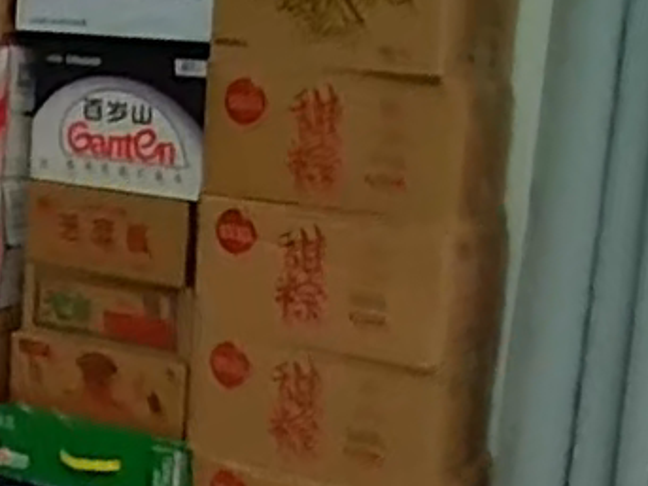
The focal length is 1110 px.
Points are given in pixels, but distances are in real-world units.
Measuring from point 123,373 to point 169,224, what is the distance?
0.253m

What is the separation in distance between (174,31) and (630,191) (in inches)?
27.45

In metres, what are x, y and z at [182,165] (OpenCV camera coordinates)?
(-0.213, -0.117, 1.684)

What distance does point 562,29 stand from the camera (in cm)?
154.4

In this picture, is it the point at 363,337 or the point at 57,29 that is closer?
the point at 363,337

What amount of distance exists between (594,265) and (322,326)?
38.4 cm

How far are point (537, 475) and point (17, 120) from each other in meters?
0.984

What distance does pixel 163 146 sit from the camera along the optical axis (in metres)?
1.698

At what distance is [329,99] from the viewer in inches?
60.02

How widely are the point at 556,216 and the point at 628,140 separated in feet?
0.524

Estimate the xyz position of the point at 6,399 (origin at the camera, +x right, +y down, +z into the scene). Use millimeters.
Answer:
(-518, 256, 1840)

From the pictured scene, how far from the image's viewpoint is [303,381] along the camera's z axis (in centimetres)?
157.9

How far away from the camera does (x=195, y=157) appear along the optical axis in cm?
166.9

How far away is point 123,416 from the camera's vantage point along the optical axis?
1.747 metres

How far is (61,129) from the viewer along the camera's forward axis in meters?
1.783

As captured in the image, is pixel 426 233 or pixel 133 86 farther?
pixel 133 86

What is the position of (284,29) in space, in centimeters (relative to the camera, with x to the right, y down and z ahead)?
(-5.5, -29.6, 154.5)

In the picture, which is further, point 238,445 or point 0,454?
point 0,454

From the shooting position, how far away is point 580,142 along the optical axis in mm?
1512

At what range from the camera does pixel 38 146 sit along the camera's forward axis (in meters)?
1.799

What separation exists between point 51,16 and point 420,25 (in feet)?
2.072
